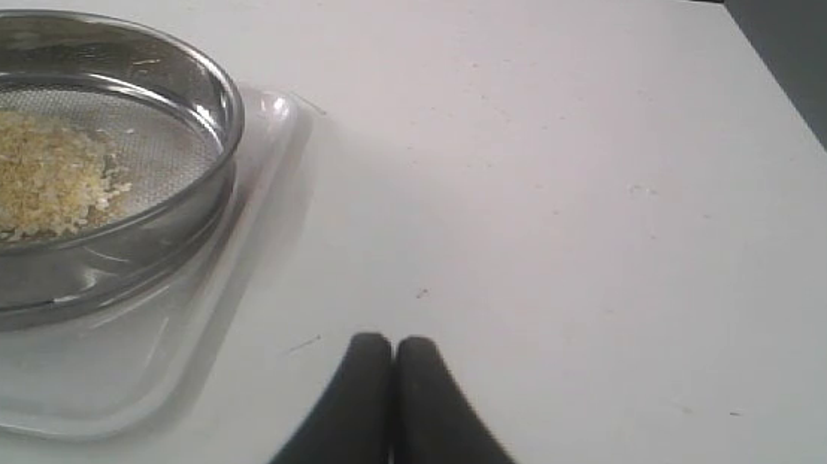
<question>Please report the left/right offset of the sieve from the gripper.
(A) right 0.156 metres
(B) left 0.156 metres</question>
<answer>B</answer>
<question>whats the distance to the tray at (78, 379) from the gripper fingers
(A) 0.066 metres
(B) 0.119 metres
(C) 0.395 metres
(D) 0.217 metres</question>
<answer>D</answer>
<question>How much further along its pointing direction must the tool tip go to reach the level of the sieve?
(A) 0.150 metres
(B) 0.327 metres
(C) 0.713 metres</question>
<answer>B</answer>
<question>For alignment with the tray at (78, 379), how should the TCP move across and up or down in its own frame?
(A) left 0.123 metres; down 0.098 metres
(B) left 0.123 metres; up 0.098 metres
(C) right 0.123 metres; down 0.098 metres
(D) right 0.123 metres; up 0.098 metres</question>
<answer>A</answer>
